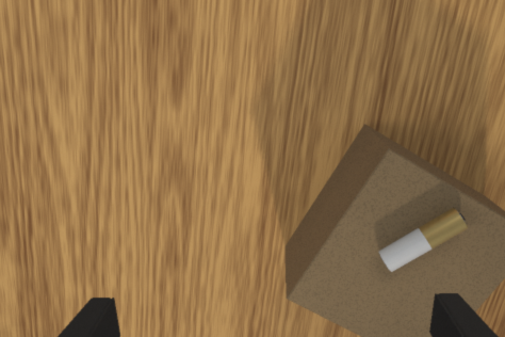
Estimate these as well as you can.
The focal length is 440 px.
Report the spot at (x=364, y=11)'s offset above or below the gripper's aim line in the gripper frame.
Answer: 94 millimeters up in the tool frame.
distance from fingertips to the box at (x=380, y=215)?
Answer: 144 millimeters in a straight line.
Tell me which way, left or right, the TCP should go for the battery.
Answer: Right, no doubt.
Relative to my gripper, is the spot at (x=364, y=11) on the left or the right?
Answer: For the spot at (x=364, y=11), it's right.
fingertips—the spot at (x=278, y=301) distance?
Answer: 243 millimeters.
